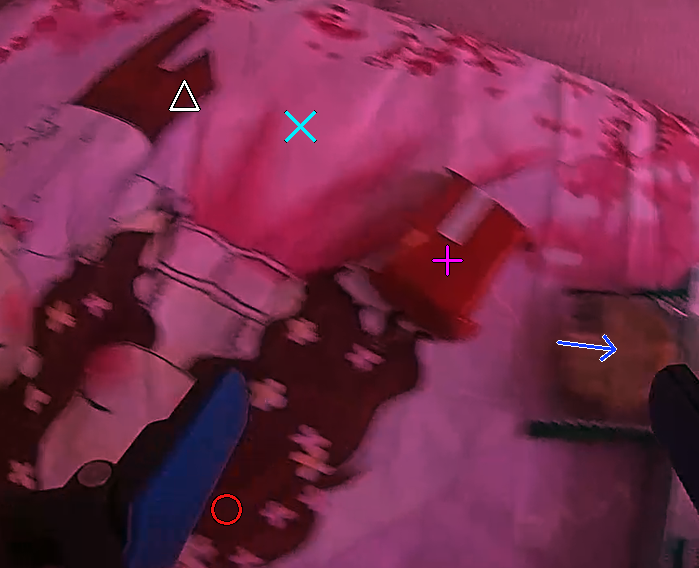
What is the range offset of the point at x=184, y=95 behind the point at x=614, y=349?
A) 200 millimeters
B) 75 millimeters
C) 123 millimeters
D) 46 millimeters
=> B
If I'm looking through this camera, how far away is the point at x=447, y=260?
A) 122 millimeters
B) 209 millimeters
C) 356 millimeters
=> B
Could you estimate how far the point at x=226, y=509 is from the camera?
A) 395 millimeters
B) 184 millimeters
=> B
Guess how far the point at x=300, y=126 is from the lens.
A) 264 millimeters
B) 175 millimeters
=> A
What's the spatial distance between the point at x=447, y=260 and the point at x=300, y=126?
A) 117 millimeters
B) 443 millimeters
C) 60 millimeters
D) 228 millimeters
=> A
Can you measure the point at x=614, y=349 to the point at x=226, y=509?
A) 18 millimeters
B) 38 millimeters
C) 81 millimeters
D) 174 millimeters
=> D
